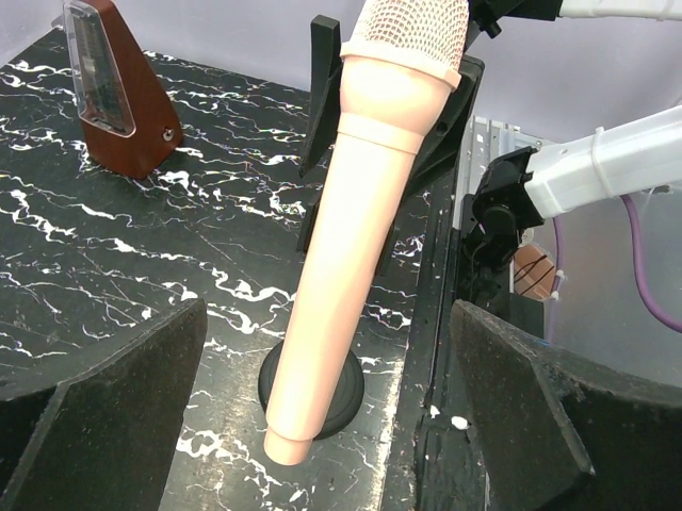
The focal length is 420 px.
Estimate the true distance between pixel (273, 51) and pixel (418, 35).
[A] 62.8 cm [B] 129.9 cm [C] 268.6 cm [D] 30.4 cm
A
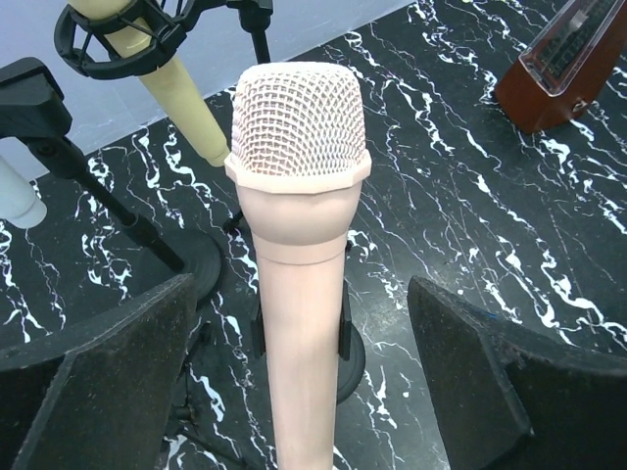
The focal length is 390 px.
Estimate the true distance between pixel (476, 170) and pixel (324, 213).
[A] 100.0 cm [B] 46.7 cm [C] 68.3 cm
B
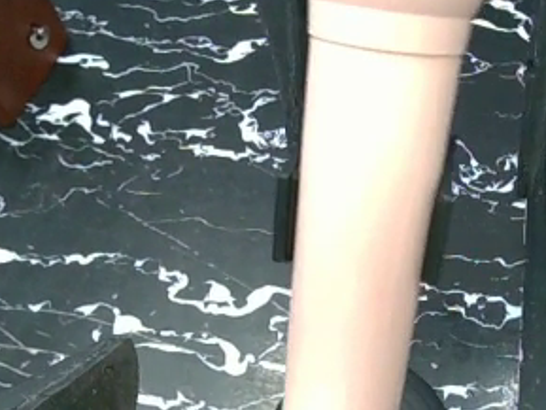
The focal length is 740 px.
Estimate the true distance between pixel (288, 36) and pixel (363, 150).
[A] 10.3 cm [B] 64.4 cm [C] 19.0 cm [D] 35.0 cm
A
